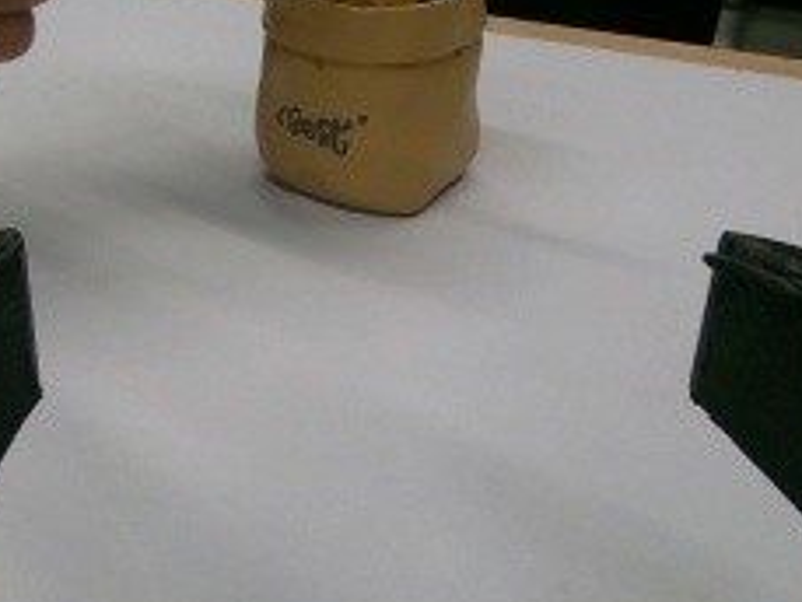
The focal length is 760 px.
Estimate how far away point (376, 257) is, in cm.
25.8
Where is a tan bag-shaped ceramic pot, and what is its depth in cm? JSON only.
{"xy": [365, 96], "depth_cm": 25.4}
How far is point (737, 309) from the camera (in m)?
0.091
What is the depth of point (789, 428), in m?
0.085
